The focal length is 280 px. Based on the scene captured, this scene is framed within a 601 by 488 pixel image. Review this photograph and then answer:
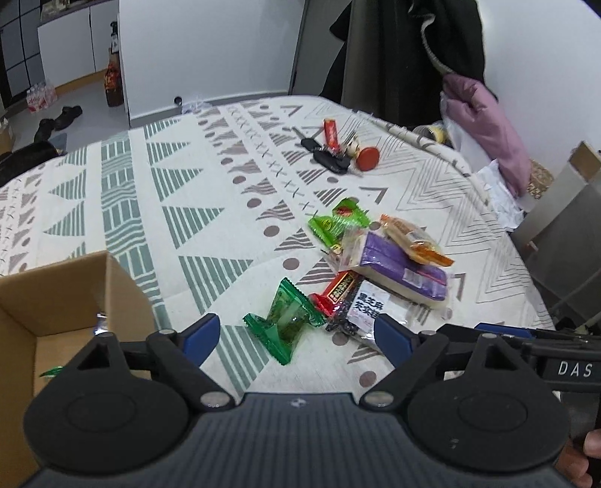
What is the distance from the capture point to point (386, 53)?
1.623 feet

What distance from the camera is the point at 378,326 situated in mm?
133

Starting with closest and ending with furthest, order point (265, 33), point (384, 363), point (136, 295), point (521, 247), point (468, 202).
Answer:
point (136, 295) < point (384, 363) < point (468, 202) < point (521, 247) < point (265, 33)

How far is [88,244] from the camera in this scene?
0.902ft

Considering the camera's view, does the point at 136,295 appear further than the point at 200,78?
No

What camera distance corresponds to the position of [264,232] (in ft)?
1.03

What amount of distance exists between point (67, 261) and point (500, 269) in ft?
1.54

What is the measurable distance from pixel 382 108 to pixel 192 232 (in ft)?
1.75

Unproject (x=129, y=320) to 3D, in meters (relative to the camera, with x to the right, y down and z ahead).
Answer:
(-0.111, 0.046, 0.157)

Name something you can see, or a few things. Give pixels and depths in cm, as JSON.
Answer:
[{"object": "bright green packet", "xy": [336, 223], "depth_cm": 31.0}, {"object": "white label", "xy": [370, 306], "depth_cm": 24.4}, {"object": "red snack bar", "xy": [334, 291], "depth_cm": 26.5}, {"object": "patterned cloth", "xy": [180, 195], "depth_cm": 33.2}, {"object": "orange packet", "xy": [413, 240], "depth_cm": 25.8}, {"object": "dark green candy wrapper", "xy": [282, 319], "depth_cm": 22.5}]

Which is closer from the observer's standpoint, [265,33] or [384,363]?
[384,363]

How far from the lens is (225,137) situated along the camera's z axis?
41.5cm

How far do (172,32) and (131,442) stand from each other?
1.44 metres

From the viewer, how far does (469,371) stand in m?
0.06

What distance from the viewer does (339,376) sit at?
22.7 centimetres

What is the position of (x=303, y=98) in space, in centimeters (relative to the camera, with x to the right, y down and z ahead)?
(1.4, -32.0, 52.6)

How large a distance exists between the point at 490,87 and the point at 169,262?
2.964 feet

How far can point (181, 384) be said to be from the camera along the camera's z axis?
2.49 inches
